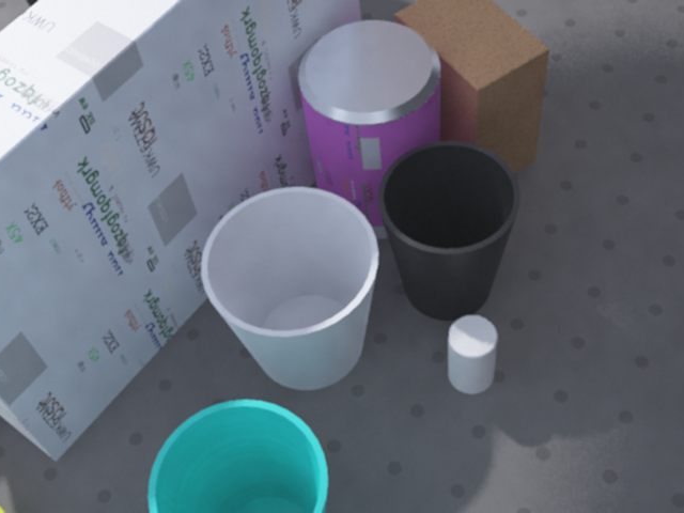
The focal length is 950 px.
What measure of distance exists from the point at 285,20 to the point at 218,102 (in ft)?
0.184

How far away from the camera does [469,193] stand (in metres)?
0.516

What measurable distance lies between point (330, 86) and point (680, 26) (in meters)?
0.285

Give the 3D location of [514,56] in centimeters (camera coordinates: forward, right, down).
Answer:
(50.8, 9.2, -10.6)

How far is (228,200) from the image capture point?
1.708ft

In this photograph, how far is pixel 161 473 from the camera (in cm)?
40.7

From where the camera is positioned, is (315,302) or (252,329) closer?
(252,329)

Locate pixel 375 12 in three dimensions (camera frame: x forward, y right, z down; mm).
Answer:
(674, 24, -172)

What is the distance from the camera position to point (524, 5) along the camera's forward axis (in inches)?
26.14

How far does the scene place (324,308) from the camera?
0.539 metres

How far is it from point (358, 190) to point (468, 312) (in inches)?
3.56

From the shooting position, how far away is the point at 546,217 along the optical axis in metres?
0.565

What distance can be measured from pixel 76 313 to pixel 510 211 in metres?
0.219

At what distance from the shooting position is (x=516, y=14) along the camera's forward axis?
660mm

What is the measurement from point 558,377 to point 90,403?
249 mm

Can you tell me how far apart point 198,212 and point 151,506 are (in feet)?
0.545

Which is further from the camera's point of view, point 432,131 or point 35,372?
point 432,131

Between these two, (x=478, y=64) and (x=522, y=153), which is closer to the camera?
(x=478, y=64)

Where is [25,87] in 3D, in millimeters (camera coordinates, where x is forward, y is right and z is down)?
(389, -130, -70)

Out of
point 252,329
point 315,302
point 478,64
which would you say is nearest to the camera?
point 252,329

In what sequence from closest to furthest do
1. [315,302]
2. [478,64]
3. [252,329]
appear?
1. [252,329]
2. [478,64]
3. [315,302]

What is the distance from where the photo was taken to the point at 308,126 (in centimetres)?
51.3

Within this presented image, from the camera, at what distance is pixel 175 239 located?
49.7 centimetres
